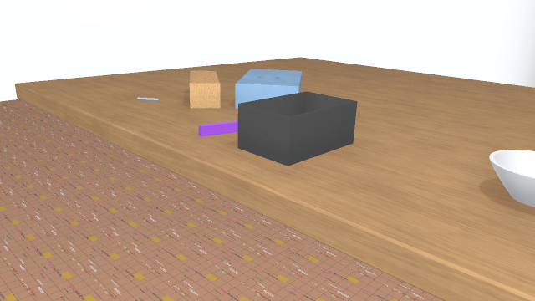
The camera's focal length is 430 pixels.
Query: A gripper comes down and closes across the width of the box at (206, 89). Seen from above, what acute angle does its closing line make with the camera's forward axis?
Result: 81°.
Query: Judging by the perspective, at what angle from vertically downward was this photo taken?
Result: 71°.
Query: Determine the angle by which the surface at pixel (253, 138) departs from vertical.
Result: 0°.
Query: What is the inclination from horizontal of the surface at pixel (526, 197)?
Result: 51°.
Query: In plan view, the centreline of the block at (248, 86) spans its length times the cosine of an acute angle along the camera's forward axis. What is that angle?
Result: 5°.
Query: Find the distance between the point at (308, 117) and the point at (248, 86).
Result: 24.6 cm.
